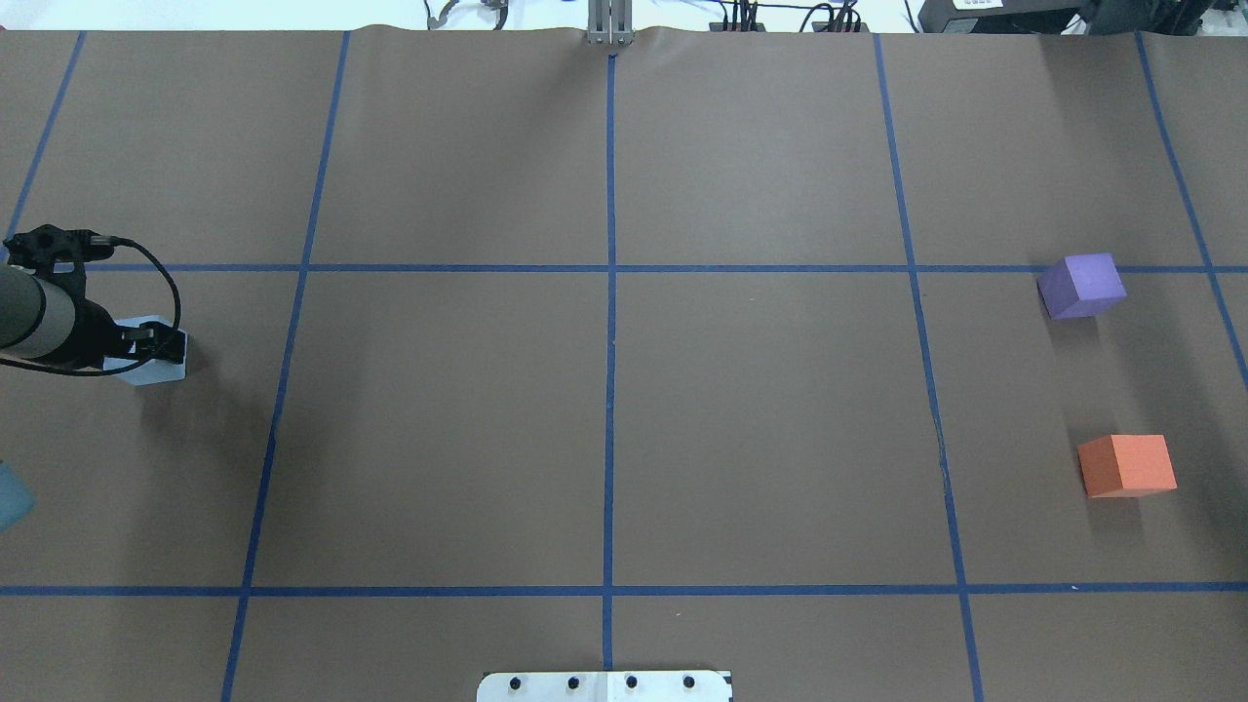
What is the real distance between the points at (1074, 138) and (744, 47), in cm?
49.6
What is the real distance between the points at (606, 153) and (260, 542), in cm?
66.0
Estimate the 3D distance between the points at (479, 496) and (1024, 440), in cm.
65.7
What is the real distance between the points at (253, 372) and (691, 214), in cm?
60.0
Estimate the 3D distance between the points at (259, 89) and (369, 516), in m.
0.65
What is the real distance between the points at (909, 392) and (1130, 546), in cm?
29.5
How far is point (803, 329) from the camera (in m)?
0.87
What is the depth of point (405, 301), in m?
0.89
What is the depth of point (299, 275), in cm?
89.3
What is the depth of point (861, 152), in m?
0.97
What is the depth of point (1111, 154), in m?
0.98
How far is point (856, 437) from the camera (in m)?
0.83
